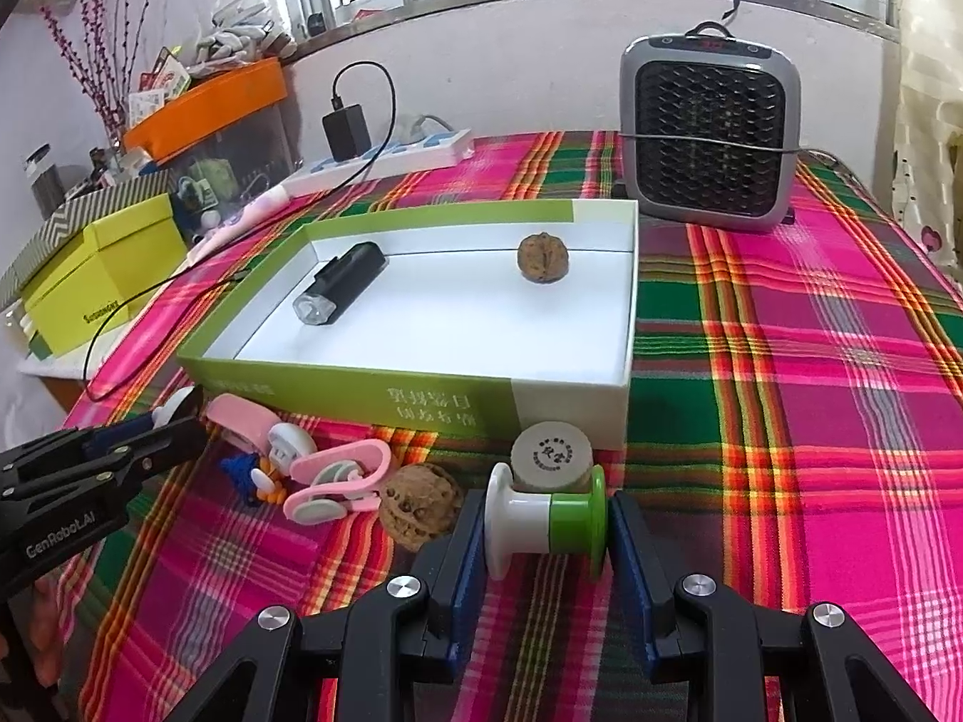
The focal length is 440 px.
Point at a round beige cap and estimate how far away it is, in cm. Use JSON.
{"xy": [552, 455], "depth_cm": 14.0}
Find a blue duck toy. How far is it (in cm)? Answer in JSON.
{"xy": [243, 470], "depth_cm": 14.7}
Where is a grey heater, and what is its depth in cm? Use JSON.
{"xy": [712, 135], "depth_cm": 21.8}
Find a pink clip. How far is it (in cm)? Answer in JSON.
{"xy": [338, 478], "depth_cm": 14.8}
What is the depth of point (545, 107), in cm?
50.8
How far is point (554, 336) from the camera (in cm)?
20.6
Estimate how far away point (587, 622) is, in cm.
11.9
